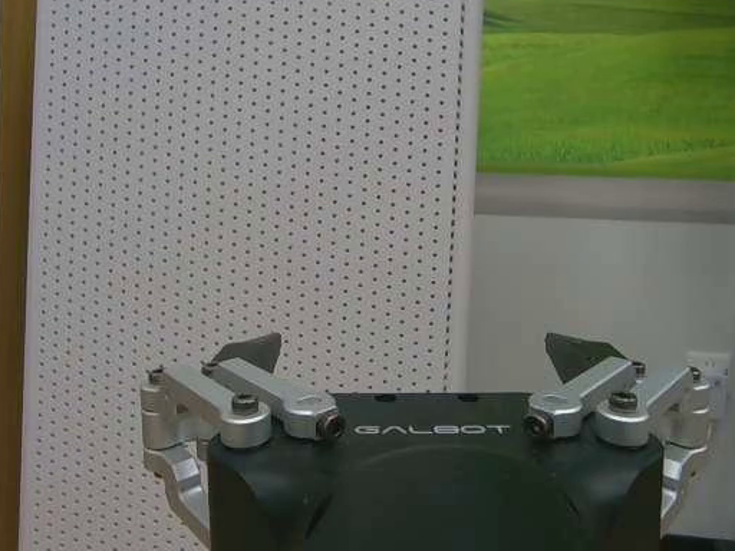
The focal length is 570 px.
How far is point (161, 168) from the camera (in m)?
0.670
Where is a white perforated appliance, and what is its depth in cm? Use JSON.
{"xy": [257, 69], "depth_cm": 65.9}
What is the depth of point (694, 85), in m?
1.096
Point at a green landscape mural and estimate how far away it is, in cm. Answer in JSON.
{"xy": [639, 23], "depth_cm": 110.3}
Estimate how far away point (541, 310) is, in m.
1.143
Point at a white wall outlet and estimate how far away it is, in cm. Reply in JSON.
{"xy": [714, 365], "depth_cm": 109.5}
